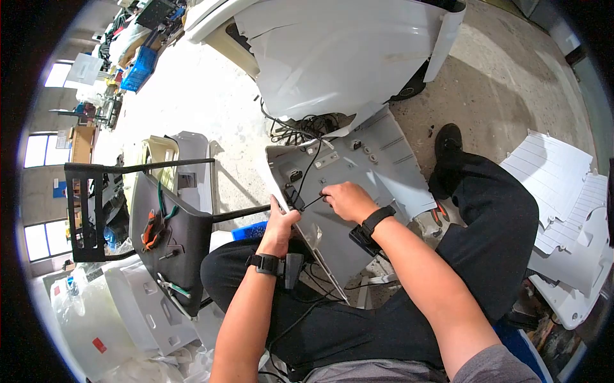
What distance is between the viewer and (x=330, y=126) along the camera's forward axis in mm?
714

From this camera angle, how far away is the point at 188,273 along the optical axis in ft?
1.376

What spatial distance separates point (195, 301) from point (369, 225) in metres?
0.534

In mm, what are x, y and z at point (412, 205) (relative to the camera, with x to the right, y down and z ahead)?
(329, 14, 661)

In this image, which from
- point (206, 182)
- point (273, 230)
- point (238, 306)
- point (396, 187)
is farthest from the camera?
point (206, 182)

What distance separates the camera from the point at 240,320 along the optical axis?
26.2 cm

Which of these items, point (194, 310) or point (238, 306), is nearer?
point (238, 306)

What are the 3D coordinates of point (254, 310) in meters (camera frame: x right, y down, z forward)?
(-0.111, 0.182, 0.281)

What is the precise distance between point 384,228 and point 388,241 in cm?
2.5

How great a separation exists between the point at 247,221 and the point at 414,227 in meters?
0.723

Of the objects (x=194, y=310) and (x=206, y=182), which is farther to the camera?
(x=206, y=182)

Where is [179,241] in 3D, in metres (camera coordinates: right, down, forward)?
(-0.373, 0.103, 0.413)

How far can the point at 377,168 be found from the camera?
680 mm

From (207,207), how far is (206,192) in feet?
0.252

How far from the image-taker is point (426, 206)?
63.8cm

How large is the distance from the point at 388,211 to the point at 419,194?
380 millimetres

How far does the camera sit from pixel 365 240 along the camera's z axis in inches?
14.40

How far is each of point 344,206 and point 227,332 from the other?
31.6cm

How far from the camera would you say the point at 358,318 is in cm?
33.0

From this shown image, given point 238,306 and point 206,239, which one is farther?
point 206,239

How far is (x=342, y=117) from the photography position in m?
0.721

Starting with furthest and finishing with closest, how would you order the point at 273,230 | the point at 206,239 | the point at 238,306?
1. the point at 206,239
2. the point at 273,230
3. the point at 238,306

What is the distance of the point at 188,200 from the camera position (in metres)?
0.885
